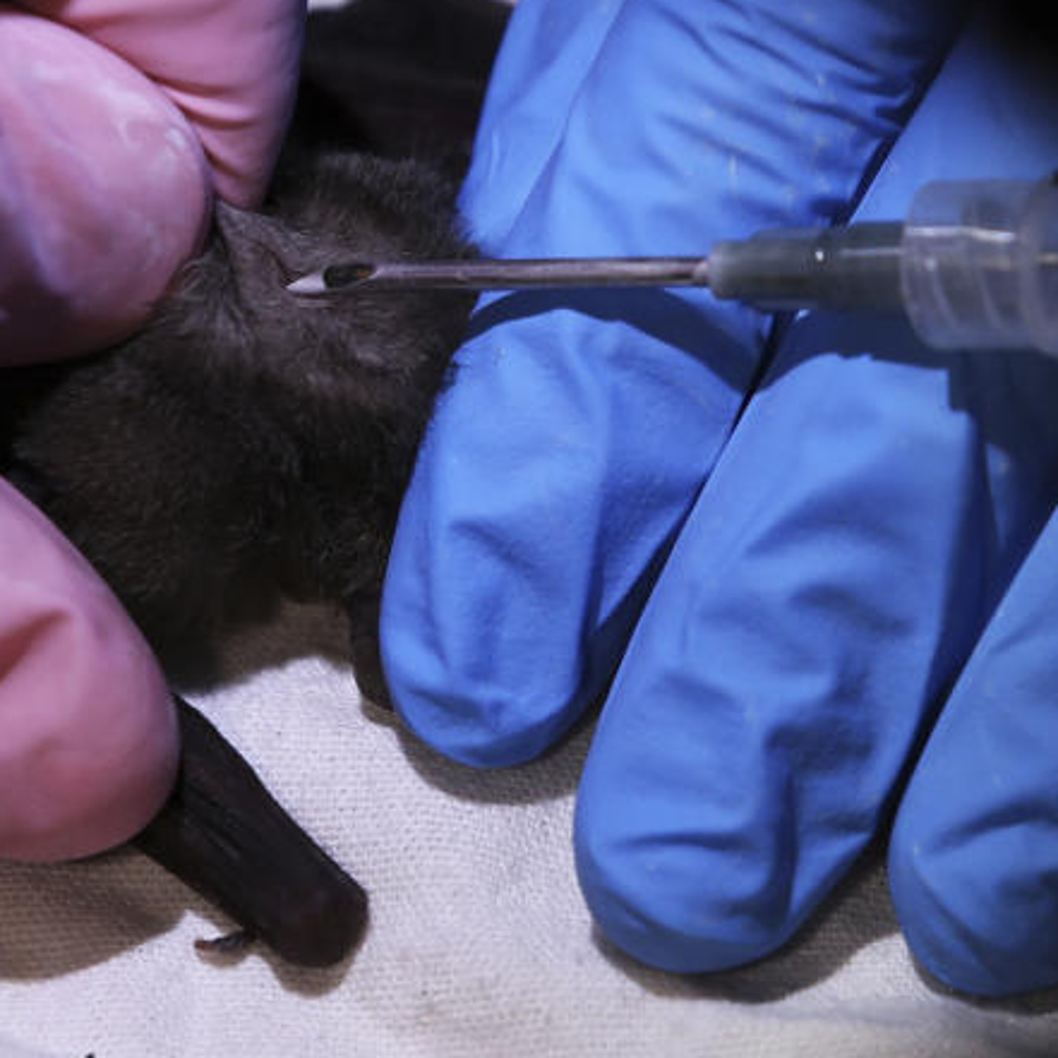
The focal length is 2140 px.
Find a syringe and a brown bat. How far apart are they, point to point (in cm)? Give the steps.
Syringe: at (946, 269), depth ~ 13.4 cm
Brown bat: at (243, 485), depth ~ 14.8 cm
Offset in the image plane ~ 4.8 cm
Depth offset = 14.8 - 13.4 = 1.4 cm
Total distance = sqrt(offset in the image plane**2 + depth offset**2) = sqrt(4.8**2 + 1.4**2) = 5.0 cm
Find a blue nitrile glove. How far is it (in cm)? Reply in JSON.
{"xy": [862, 469], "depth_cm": 14.2}
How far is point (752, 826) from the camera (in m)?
0.141
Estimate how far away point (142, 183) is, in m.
0.138
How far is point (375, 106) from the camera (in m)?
0.175
